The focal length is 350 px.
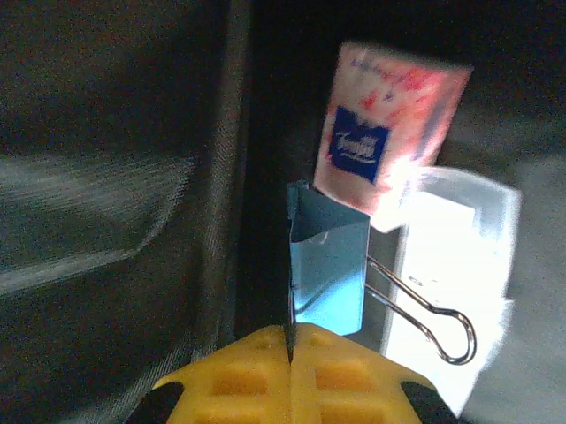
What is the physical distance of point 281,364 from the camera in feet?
0.226

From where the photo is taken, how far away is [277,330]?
85 mm

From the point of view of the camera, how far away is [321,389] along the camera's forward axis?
0.070 metres

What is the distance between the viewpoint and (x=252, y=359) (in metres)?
0.071

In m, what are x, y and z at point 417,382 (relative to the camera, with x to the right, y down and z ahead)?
(0.024, 0.030, 0.062)

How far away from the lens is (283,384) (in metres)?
0.062

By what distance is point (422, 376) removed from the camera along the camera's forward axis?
0.063 meters

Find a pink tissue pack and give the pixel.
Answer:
(385, 132)

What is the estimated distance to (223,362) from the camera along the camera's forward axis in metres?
0.070

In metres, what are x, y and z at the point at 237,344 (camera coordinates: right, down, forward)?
(-0.010, 0.029, 0.078)

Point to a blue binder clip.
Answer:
[327, 261]

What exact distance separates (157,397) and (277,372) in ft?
0.070

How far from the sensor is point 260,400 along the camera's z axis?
0.057 meters
